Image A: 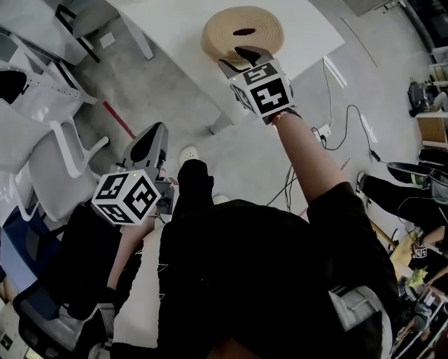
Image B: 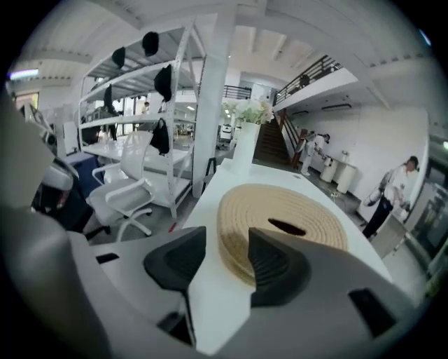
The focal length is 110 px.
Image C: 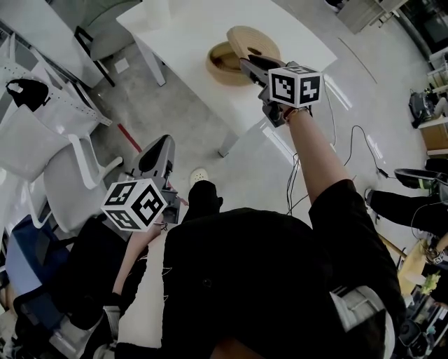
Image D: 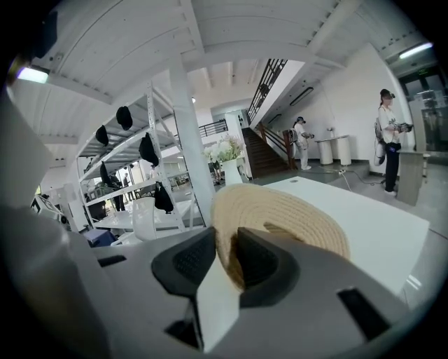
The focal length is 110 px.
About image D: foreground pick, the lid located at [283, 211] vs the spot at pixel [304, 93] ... the lid located at [283, 211]
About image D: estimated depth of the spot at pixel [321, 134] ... 257.1 cm
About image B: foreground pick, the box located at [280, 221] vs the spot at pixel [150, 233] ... the box located at [280, 221]
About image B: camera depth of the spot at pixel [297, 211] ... 15.0 cm
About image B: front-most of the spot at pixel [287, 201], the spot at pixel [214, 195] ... the spot at pixel [287, 201]
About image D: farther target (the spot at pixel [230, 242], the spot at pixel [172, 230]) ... the spot at pixel [172, 230]
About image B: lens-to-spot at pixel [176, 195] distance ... 115.0 cm
